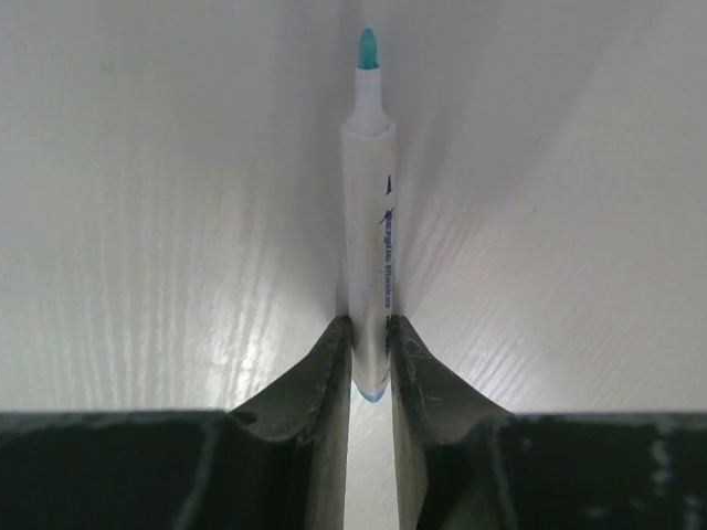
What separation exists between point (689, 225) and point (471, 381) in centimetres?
8.6

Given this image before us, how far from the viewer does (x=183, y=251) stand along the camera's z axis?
130 millimetres

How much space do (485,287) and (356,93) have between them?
0.072 meters

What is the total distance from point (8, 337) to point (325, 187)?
10.7cm

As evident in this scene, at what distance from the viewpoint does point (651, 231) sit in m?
0.134

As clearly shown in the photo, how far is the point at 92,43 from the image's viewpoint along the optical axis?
9.8 cm

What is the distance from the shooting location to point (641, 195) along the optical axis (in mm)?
127

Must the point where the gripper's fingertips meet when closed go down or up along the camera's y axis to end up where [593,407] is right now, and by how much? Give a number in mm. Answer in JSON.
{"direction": "down", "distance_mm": 40}

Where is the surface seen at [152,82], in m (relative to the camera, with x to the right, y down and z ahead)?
(-0.043, -0.039, 0.104)

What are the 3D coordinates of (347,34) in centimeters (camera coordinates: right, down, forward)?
(-0.1, -4.8, 10.0)

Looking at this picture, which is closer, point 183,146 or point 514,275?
point 183,146

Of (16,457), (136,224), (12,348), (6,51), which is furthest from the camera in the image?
(12,348)

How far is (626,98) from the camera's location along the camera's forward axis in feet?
0.362

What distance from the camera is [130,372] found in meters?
0.158

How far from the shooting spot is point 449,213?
0.417ft

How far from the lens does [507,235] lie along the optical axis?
13.2 cm

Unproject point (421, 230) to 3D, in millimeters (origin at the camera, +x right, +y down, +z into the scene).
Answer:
(19, -10, 130)

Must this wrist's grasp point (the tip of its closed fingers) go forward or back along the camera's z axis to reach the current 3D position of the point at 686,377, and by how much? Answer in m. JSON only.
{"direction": "forward", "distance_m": 0.028}

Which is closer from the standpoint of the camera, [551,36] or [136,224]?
[551,36]

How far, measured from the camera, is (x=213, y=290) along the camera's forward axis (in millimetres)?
139

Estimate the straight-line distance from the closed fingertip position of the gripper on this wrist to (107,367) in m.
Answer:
0.086

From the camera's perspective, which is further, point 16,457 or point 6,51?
point 6,51

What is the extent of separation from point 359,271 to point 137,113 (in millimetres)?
65

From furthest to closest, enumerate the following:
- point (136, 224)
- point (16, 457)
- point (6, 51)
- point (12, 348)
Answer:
point (12, 348)
point (136, 224)
point (6, 51)
point (16, 457)

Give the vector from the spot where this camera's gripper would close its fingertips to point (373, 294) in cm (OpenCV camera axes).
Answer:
(0.0, -1.0, -1.4)

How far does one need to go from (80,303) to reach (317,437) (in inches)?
4.22
